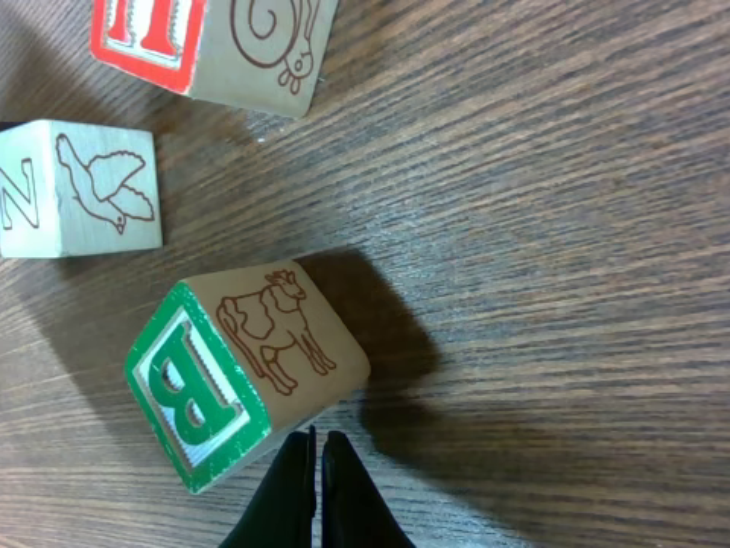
Determine whether the spot at pixel <533, 81> is positioned at a distance of less than 0.1 m from the camera.
Options: No | Yes

Yes

Can you estimate how far the spot at pixel <714, 271> is from the spot at pixel <265, 352>?
Options: 0.065 m | 0.098 m | 0.148 m

0.065 m

whats closer to the camera the spot at pixel <272, 300> or the spot at pixel <714, 271>
Options: the spot at pixel <272, 300> | the spot at pixel <714, 271>

the spot at pixel <714, 271>

distance from camera to the spot at pixel <285, 430>?
Options: 0.055 m | 0.081 m

0.081 m

